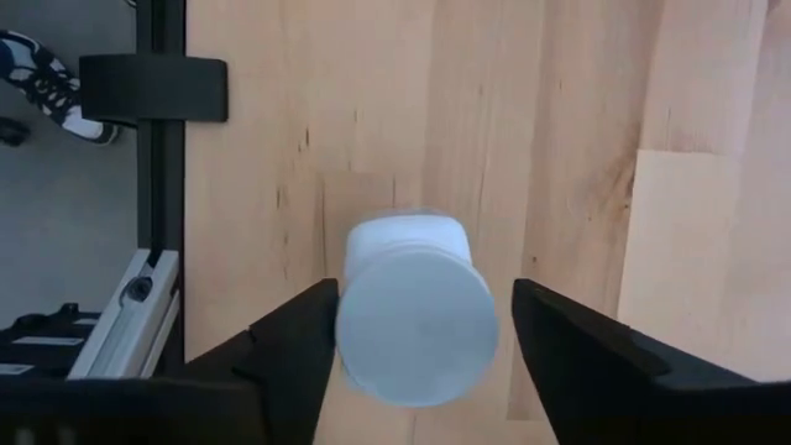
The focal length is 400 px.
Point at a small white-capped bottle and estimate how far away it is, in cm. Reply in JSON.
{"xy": [414, 315], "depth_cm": 9.1}
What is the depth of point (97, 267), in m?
1.02
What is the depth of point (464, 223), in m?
0.17
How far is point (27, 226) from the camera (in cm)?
99.6
